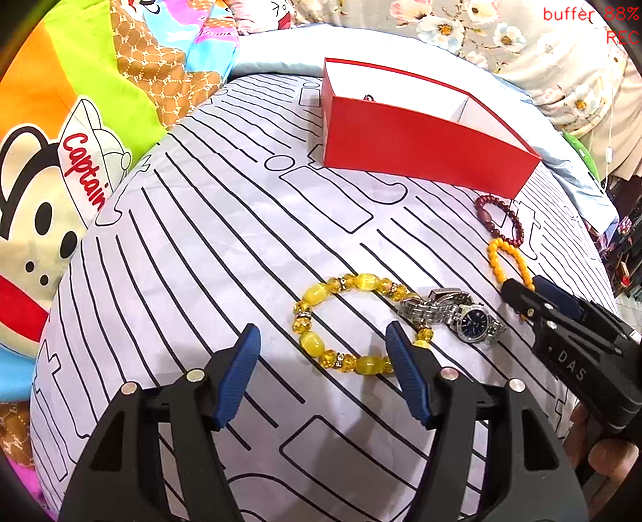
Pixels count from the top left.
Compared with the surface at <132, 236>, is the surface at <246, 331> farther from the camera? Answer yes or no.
no
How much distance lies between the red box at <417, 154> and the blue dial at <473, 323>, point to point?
Looks like 5.5 inches.
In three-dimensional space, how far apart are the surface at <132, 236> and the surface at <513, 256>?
Looks like 12.3 inches.
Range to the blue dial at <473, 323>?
Somewhere near 5.0 inches.
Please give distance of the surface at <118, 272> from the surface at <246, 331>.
approx 4.3 inches
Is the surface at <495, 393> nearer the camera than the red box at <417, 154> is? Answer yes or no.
yes
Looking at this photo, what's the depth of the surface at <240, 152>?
7.9 inches from the camera.
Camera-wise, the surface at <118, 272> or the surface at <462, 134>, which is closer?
That's the surface at <118, 272>.
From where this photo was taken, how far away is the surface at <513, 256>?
About 6.8 inches from the camera.
